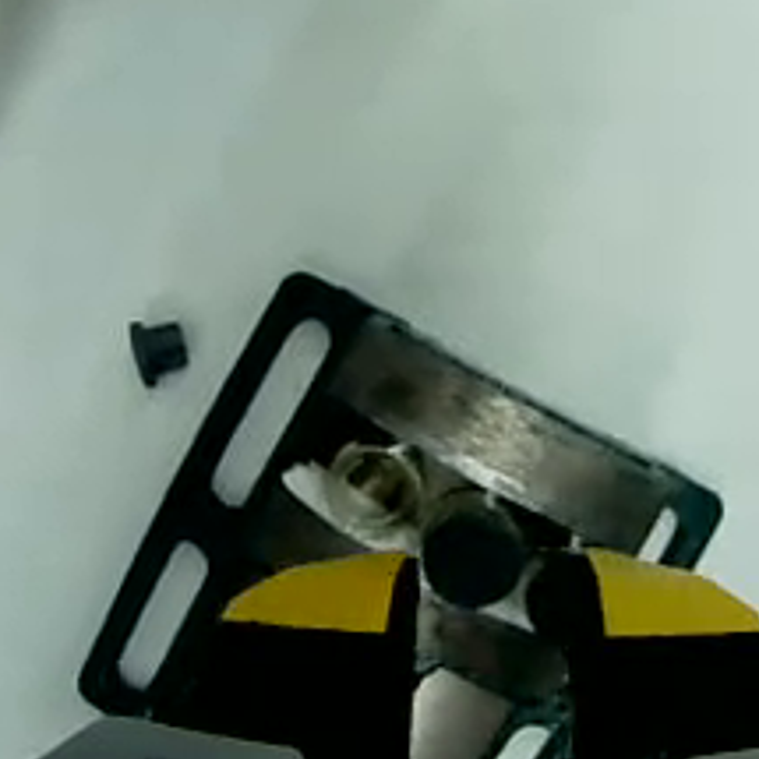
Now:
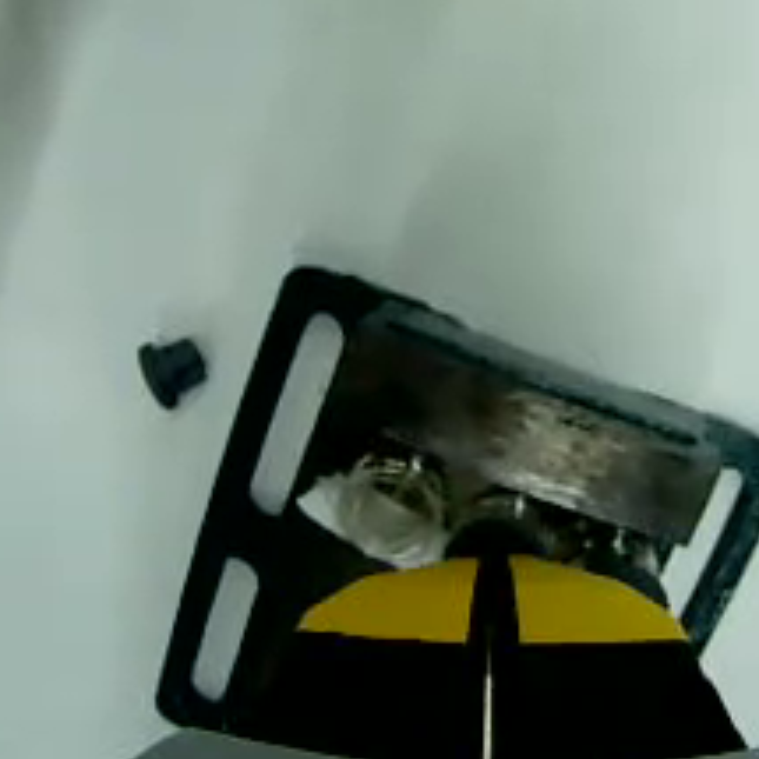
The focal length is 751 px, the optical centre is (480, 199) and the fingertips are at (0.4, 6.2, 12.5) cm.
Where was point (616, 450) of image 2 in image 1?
[582, 463]
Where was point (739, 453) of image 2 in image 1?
[678, 494]
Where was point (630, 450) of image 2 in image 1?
[595, 465]
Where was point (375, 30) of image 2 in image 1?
[372, 63]
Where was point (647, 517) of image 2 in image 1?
[605, 528]
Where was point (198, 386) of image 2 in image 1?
[179, 370]
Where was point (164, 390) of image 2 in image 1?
[148, 367]
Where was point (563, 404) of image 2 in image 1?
[539, 416]
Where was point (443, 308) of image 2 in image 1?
[420, 326]
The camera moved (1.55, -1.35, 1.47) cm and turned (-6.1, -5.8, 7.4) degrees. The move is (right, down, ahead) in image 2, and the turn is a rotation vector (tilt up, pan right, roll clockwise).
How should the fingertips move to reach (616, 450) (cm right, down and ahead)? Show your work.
Match in image 1: (582, 463)
Lens distortion: small
With the camera's turn undone = (582, 463) rotated by (6.1, 5.8, -7.4) degrees = (684, 361)
Shift in y = 361 − 450 = -89 px
Pixels from centre = 361 − 199 = 162 px
Depth = (focal length × move down − pixels from centre × move ahead) / shift = (751 × (-1.35) − 162 × 1.47) / (-89) = (-1013.85 − 238.14) / (-89) = -1251.99 / (-89) = 14.1 cm
Right of the camera ≈ 2.7 cm
Down from the camera ≈ 4.9 cm
Offset = (right, down, depth) − fingertips = (2.7, 4.9, 14.1) − (0.4, 6.2, 12.5) = (2.3, -1.3, 1.6) cm
Between the fingers? maybe
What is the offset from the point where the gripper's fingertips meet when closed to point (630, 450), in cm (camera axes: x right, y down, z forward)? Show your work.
Match in image 1: (595, 465)
Lens distortion: noticeable, but triangulation still works here
With the camera's turn undone = (595, 465) rotated by (6.1, 5.8, -7.4) degrees = (698, 362)
Shift in y = 362 − 450 = -88 px
Pixels from centre = 362 − 199 = 163 px
Depth = (focal length × move down − pixels from centre × move ahead) / shift = (751 × (-1.35) − 163 × 1.47) / (-88) = (-1013.85 − 239.61) / (-88) = -1253.46 / (-88) = 14.2 cm
Right of the camera ≈ 3.0 cm
Down from the camera ≈ 5.0 cm
Offset = (right, down, depth) − fingertips = (3.0, 5.0, 14.2) − (0.4, 6.2, 12.5) = (2.6, -1.2, 1.7) cm
Between the fingers? no
